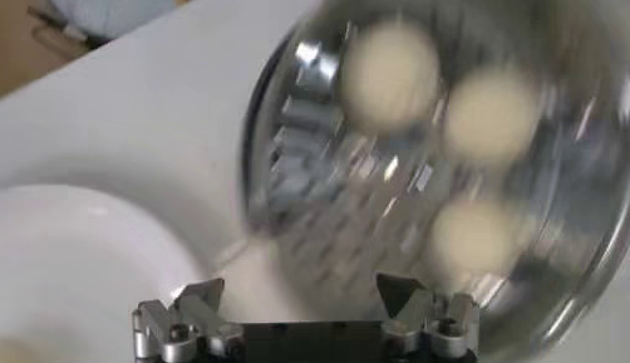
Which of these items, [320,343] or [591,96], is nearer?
[320,343]

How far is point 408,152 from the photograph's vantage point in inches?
13.82

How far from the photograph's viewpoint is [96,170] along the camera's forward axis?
0.424 metres

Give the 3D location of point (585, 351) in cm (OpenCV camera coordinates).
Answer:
(36.5, 22.9, 56.7)

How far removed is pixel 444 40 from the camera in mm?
352

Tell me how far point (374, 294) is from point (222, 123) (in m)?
0.245

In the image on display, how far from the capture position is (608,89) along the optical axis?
0.324m

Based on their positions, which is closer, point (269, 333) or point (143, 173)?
point (269, 333)

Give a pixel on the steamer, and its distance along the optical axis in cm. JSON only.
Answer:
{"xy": [277, 161], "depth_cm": 32.0}

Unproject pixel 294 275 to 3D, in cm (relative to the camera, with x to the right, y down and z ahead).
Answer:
(-1.7, 7.6, 33.2)

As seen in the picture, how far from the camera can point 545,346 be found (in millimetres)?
306

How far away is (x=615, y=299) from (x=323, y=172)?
54.4cm

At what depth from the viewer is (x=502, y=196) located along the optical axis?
0.366 meters

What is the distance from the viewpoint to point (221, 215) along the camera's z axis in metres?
0.463

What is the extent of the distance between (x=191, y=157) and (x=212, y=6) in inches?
6.46

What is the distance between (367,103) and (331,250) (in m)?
0.120

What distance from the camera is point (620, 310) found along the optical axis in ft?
1.950

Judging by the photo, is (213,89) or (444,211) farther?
(213,89)
